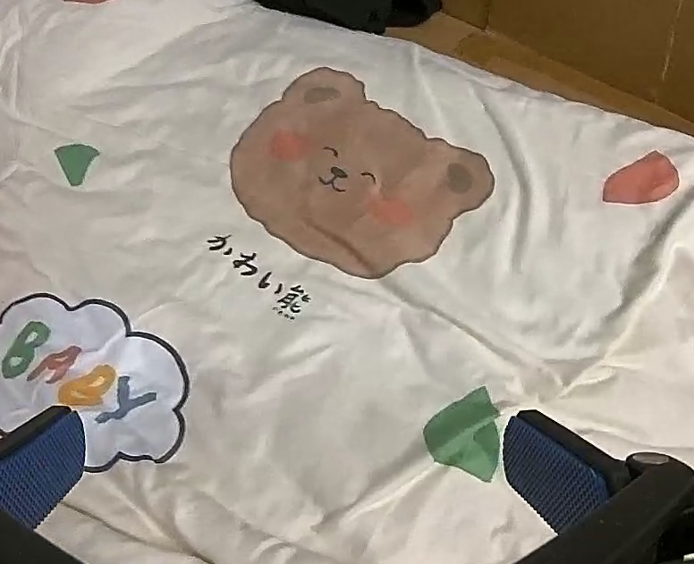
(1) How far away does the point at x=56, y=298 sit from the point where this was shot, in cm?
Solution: 47.0 cm
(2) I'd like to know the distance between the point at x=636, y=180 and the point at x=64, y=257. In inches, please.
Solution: 18.7 in
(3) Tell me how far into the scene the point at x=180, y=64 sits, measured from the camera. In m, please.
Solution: 0.641 m
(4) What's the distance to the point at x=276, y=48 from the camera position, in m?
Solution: 0.650 m
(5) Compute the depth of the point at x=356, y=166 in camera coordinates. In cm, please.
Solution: 54.3 cm
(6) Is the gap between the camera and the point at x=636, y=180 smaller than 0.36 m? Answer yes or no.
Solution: No
